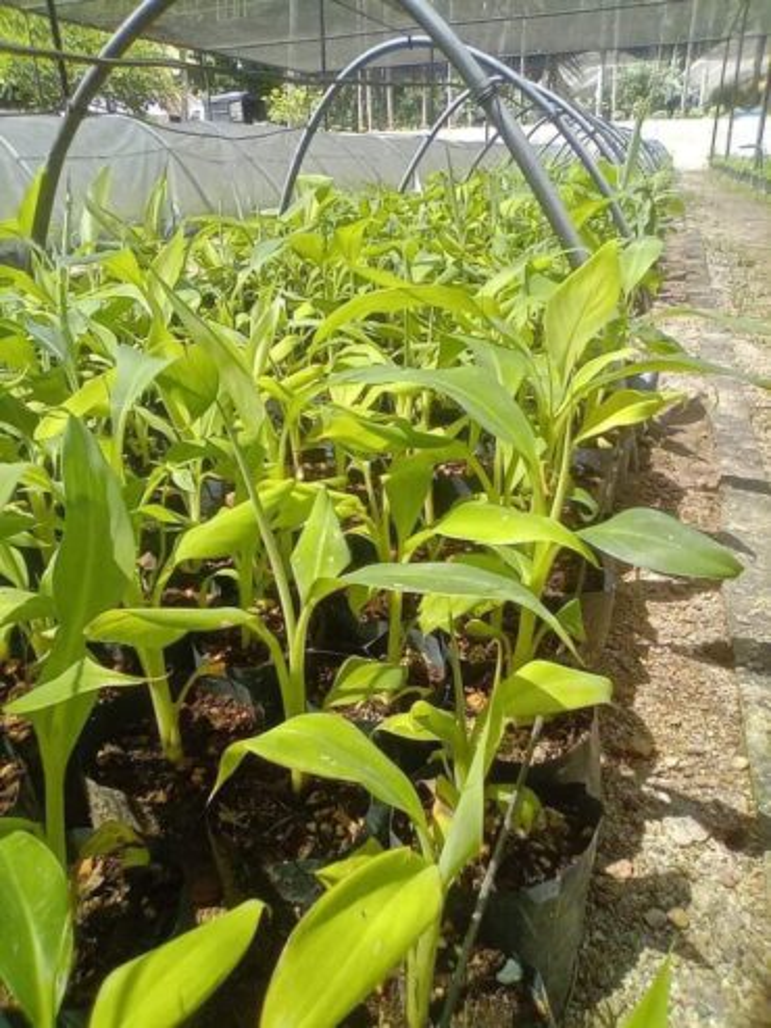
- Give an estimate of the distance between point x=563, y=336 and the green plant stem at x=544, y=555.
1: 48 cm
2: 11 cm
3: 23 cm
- 3
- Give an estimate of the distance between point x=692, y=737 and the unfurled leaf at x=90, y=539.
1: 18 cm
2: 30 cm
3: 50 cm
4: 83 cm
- 4
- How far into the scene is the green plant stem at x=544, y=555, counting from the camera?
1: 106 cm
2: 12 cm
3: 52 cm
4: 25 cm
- 1
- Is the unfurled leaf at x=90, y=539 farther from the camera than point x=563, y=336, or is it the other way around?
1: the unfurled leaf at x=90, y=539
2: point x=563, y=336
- 2
